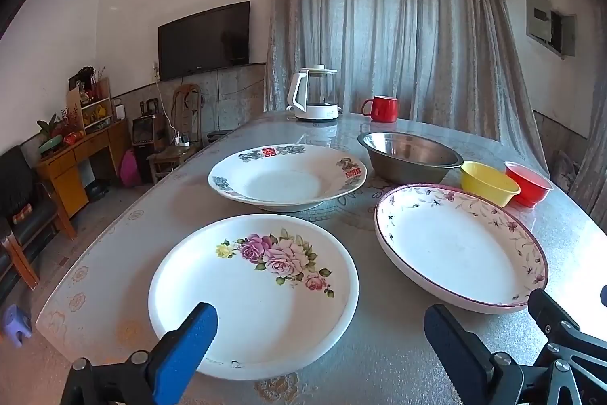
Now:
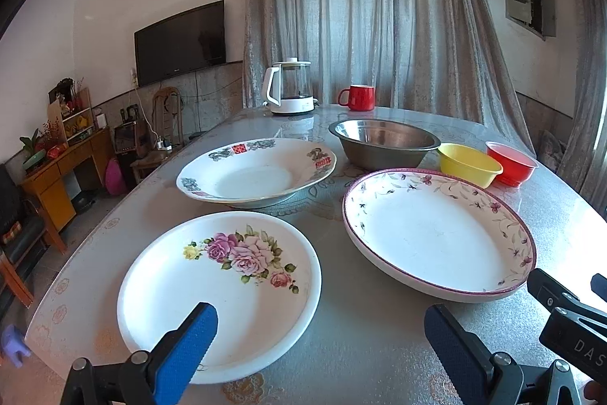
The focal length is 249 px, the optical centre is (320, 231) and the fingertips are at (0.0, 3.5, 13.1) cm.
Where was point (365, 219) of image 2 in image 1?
[393, 230]
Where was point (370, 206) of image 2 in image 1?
[397, 218]
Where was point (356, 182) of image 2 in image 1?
[385, 194]
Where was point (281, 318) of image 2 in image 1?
[318, 320]
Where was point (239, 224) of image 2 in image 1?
[274, 227]
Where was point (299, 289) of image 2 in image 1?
[335, 293]
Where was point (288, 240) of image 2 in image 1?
[324, 245]
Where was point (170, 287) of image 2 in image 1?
[202, 284]
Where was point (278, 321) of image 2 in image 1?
[314, 322]
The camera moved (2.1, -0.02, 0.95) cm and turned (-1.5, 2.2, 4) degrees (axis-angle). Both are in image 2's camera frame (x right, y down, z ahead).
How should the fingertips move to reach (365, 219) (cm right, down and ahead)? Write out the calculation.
Same point in image 1: (393, 230)
Lens distortion: too large to triangulate
Depth by eye ≈ 24.2 cm
Right of the camera = (x − centre x) × depth / focal length = (365 − 320) × 24.2 / 249 = 4.4 cm
Down from the camera = (y − centre y) × depth / focal length = (219 − 231) × 24.2 / 249 = -1.2 cm
Offset = (right, down, depth) − fingertips = (4.4, -1.2, 24.2) − (0.0, 3.5, 13.1) = (4.4, -4.7, 11.1) cm
Between the fingers? no
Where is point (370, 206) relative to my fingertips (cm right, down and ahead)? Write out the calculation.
Same point in image 1: (397, 218)
Lens distortion: too large to triangulate
Depth by eye ≈ 26.0 cm
Right of the camera = (x − centre x) × depth / focal length = (370 − 320) × 26.0 / 249 = 5.2 cm
Down from the camera = (y − centre y) × depth / focal length = (206 − 231) × 26.0 / 249 = -2.6 cm
Offset = (right, down, depth) − fingertips = (5.2, -2.6, 26.0) − (0.0, 3.5, 13.1) = (5.2, -6.1, 12.9) cm
Between the fingers? no
